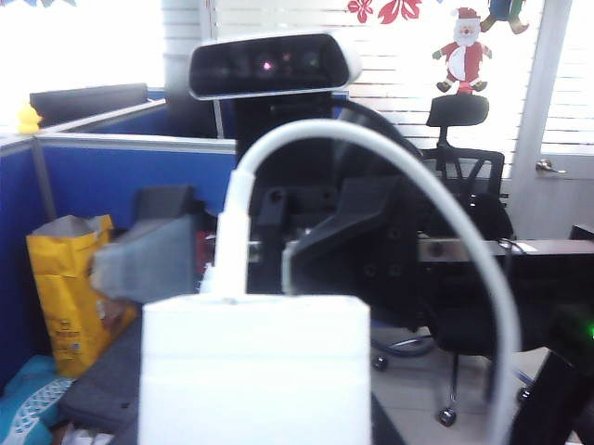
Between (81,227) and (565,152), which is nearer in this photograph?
(81,227)

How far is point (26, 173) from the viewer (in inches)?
31.78

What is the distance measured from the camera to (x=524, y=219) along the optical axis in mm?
2036

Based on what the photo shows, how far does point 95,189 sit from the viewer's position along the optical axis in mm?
843

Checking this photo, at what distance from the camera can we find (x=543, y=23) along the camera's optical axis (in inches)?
68.23

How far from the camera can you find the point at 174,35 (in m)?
1.869

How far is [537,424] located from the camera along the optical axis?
425 millimetres

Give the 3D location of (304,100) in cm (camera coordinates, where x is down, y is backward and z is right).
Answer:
(-5.5, -18.6, 0.0)

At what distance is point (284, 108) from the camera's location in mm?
187

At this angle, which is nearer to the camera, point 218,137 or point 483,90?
point 218,137

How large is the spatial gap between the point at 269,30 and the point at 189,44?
363 mm

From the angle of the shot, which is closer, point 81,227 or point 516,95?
point 81,227

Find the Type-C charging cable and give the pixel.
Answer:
[463, 232]

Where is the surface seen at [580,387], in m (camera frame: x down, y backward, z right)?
(0.154, -0.397, 0.260)

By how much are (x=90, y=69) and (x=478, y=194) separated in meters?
1.859

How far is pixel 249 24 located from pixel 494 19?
1020 mm

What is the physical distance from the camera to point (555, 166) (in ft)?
6.341

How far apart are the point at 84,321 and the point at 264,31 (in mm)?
1483
